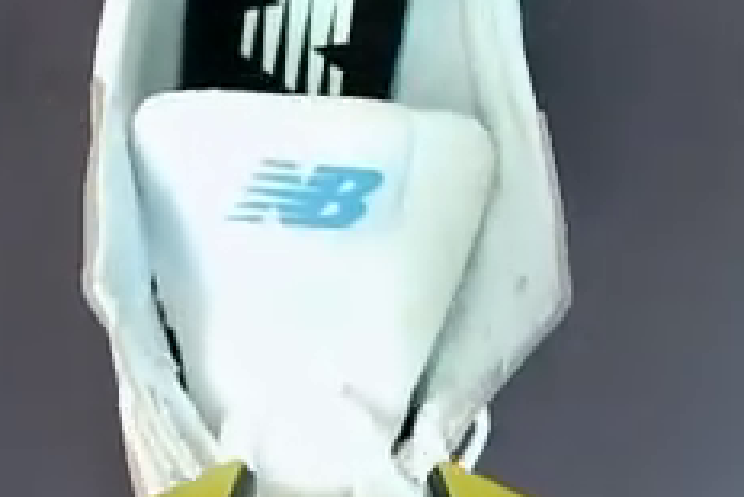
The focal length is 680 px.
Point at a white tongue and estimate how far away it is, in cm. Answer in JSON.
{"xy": [315, 222], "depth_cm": 12.7}
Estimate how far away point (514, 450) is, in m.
0.253
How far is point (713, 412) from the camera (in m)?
0.260
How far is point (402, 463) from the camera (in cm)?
14.9
